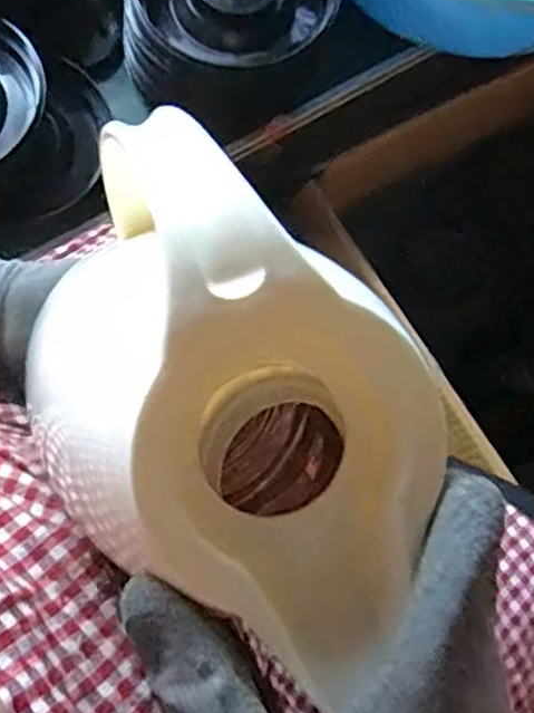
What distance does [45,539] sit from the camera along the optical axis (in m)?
0.300

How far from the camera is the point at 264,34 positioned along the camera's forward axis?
56.0cm

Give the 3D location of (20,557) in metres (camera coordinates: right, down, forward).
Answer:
(-0.095, 0.076, 0.290)

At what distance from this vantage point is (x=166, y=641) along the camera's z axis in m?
0.218

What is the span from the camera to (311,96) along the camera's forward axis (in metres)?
0.631

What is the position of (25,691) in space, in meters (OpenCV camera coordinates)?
(-0.077, 0.104, 0.242)

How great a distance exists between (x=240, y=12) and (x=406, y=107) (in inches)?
7.84

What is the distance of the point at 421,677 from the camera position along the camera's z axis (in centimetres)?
19.5

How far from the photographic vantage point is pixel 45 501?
319 mm

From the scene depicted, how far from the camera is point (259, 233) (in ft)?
0.710

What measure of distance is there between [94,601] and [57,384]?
0.315ft

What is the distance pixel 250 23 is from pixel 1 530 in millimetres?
425

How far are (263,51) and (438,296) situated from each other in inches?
15.82

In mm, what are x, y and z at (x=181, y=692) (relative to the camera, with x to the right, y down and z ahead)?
(-24, 92, 215)

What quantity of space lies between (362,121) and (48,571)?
512 millimetres

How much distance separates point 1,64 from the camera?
54.4 centimetres

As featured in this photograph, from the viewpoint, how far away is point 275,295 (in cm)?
21.4
